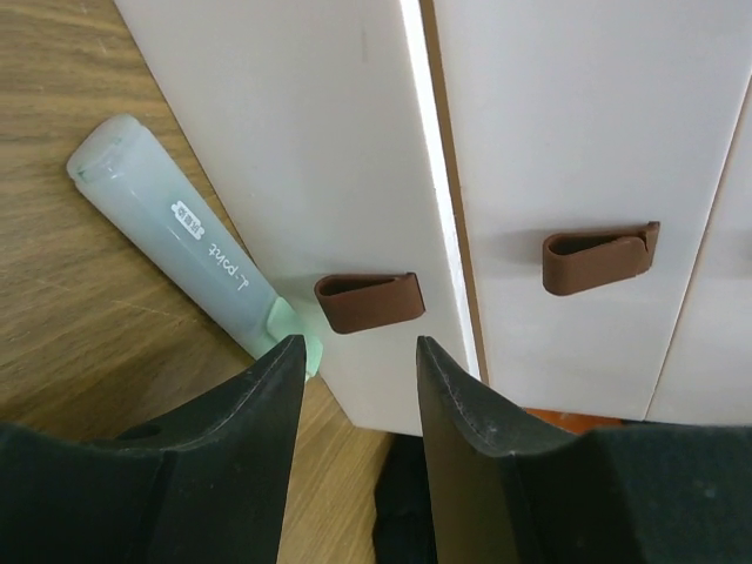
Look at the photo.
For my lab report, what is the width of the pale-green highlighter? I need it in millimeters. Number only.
22
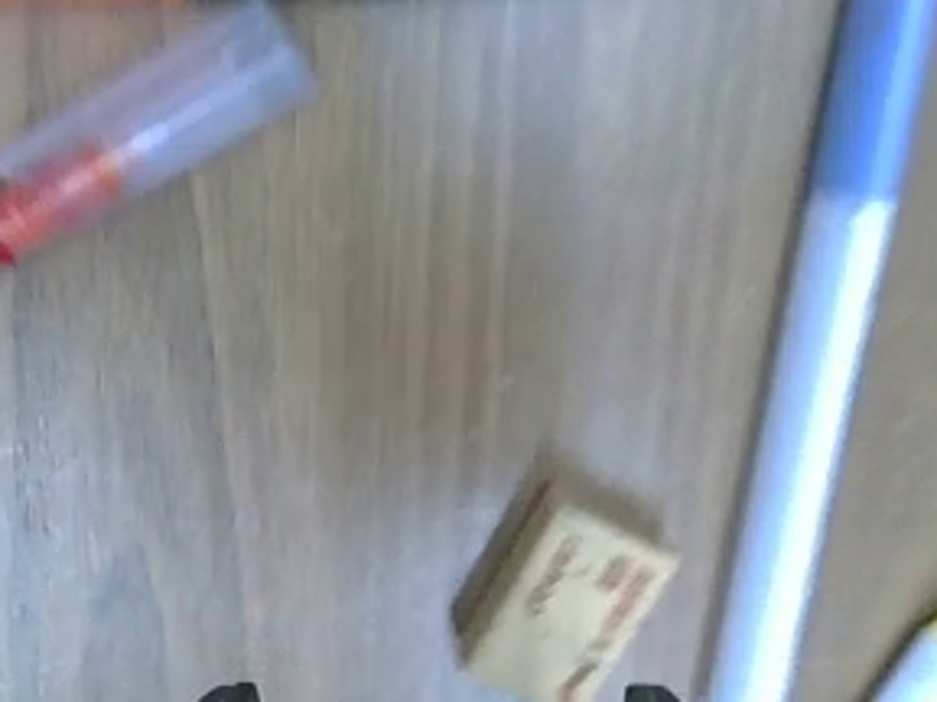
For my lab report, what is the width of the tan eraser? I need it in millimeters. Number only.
25
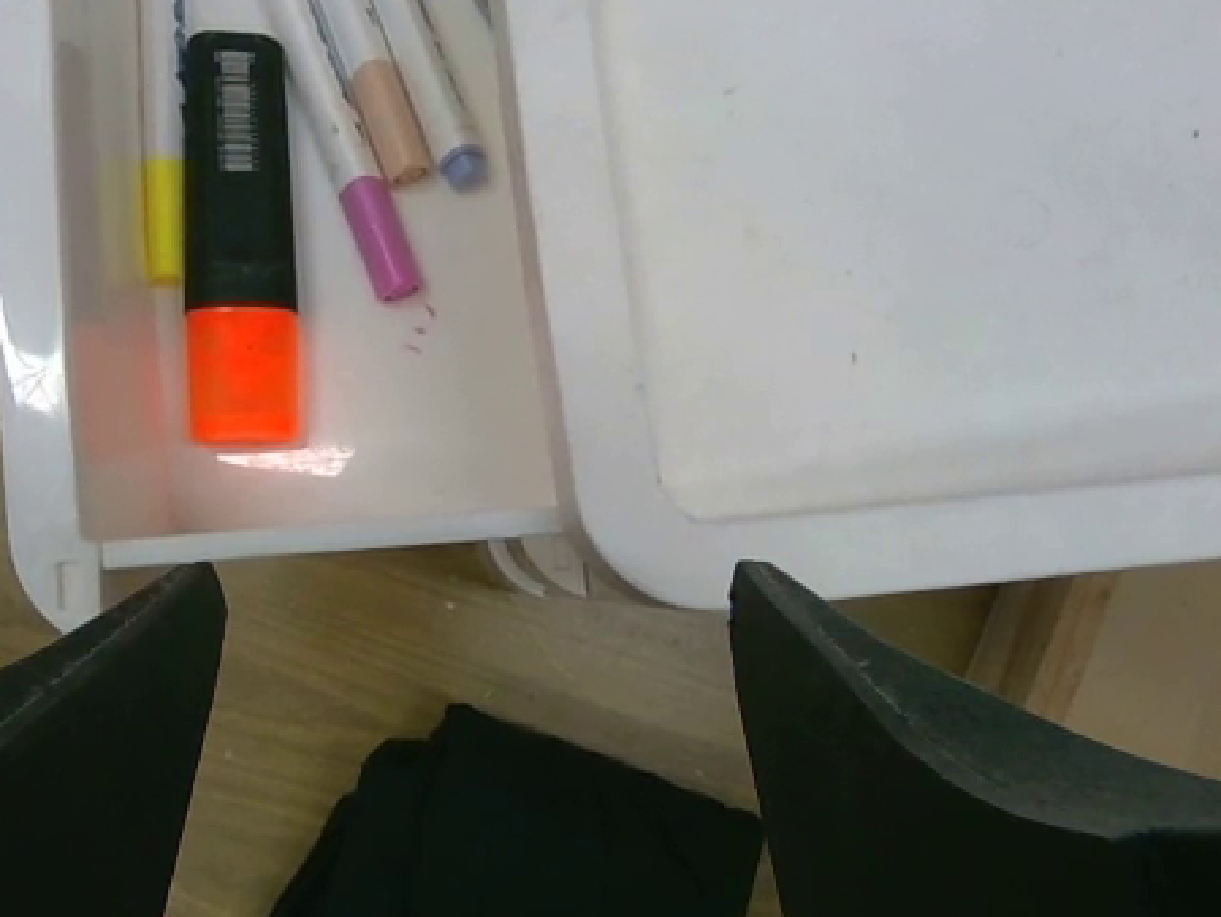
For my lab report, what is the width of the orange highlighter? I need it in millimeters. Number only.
27
